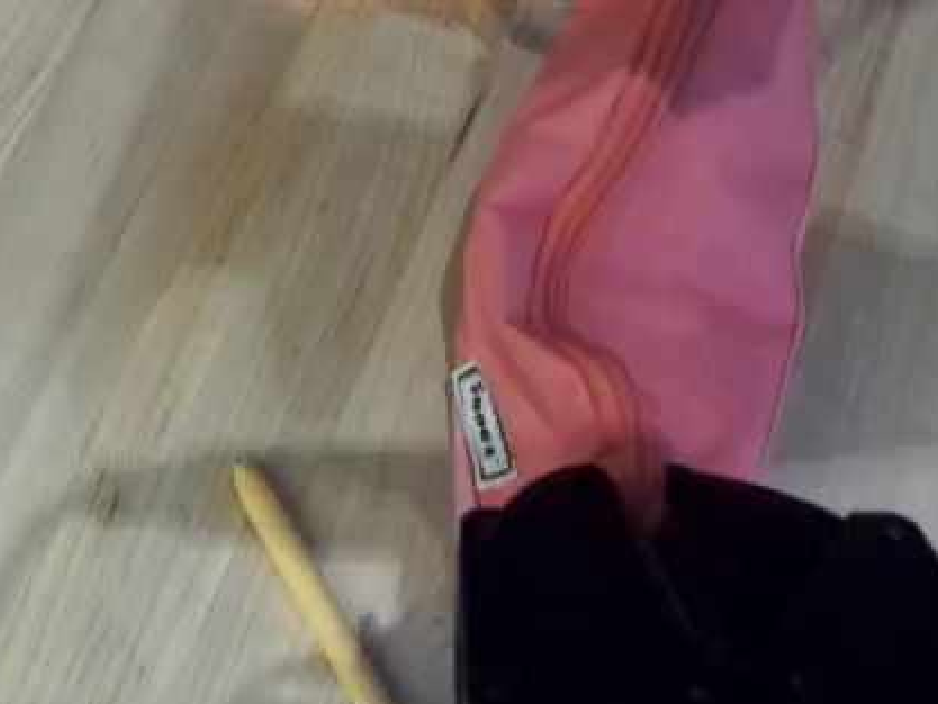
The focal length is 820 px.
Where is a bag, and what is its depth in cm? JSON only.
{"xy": [628, 327], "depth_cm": 20.8}
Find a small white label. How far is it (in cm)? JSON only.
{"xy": [482, 428], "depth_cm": 20.9}
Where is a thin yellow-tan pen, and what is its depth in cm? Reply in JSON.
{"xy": [268, 518], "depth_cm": 25.3}
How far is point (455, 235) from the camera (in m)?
0.281
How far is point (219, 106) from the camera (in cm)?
28.4
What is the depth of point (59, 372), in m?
0.264
